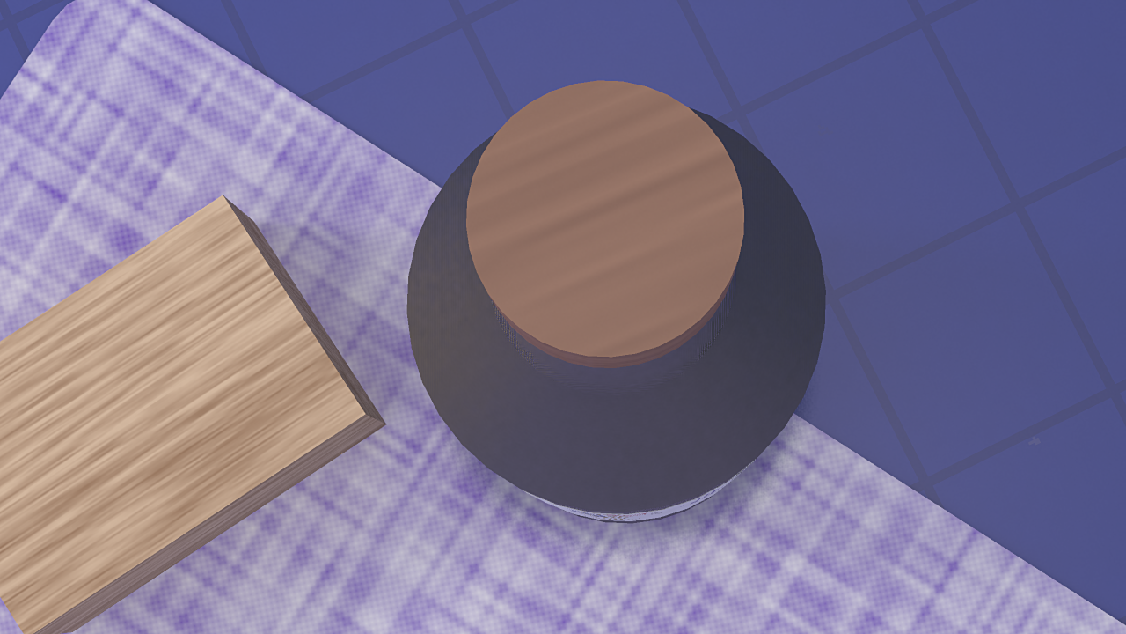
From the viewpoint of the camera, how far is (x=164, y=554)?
48.4cm

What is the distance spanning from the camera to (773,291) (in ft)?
1.151

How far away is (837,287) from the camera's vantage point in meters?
0.514

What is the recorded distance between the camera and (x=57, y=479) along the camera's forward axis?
18.73 inches

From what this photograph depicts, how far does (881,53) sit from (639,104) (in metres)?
0.242

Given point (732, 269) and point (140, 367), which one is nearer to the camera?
point (732, 269)

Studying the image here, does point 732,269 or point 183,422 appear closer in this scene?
point 732,269

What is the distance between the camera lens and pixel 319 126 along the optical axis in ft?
1.703

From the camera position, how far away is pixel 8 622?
1.680ft

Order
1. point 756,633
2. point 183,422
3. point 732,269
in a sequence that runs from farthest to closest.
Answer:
1. point 756,633
2. point 183,422
3. point 732,269

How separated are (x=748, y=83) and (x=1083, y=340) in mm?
83

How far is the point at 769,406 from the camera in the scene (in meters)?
0.363

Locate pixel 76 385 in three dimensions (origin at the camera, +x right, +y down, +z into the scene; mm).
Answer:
(-89, 12, 477)

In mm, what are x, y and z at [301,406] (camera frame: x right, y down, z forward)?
(-47, 16, 476)

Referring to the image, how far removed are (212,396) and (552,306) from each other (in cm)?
20.5

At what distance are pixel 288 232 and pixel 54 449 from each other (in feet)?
0.227

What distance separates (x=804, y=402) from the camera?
1.681 ft

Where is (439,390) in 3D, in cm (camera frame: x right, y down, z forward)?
(-1.7, 1.0, 37.0)

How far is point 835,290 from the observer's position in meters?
0.514

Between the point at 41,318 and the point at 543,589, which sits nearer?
the point at 41,318

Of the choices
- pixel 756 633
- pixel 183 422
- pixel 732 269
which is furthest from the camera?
pixel 756 633

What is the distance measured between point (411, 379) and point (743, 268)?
0.184 metres

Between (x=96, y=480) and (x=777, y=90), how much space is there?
0.502 feet
